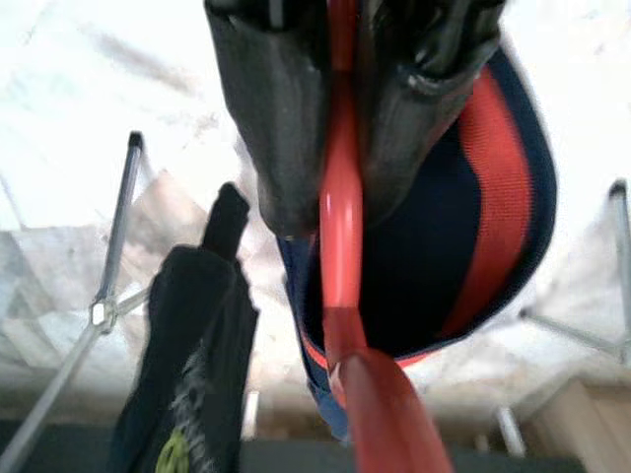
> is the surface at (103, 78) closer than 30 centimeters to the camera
nope
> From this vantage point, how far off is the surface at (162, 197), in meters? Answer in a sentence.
The camera is separated from the surface at (162, 197) by 0.951 meters.
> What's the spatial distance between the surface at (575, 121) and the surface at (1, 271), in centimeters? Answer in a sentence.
Measured point to point, the surface at (575, 121) and the surface at (1, 271) are 154.5 centimeters apart.
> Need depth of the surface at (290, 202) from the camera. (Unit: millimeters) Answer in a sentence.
In this image, the depth of the surface at (290, 202) is roughly 73 millimeters.
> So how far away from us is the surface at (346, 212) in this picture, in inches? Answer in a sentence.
Measured from the camera, the surface at (346, 212) is 2.7 inches away.
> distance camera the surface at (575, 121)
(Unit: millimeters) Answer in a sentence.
Along the camera's viewing axis, the surface at (575, 121) is 806 millimeters out.
